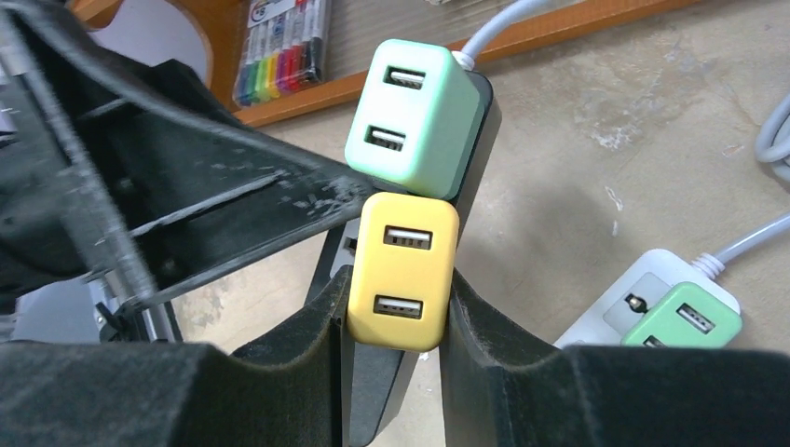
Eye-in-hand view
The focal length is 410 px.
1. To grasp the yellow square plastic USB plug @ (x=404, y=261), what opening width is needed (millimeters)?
roughly 26 mm
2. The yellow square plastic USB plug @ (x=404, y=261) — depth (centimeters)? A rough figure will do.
Estimated at 10 cm.
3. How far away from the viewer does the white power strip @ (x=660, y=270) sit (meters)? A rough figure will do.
The white power strip @ (x=660, y=270) sits about 0.20 m away.
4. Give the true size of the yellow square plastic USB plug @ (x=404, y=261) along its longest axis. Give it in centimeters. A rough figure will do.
It measures roughly 4 cm.
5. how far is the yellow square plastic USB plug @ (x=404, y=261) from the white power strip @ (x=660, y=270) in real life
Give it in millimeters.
Straight line: 162 mm.
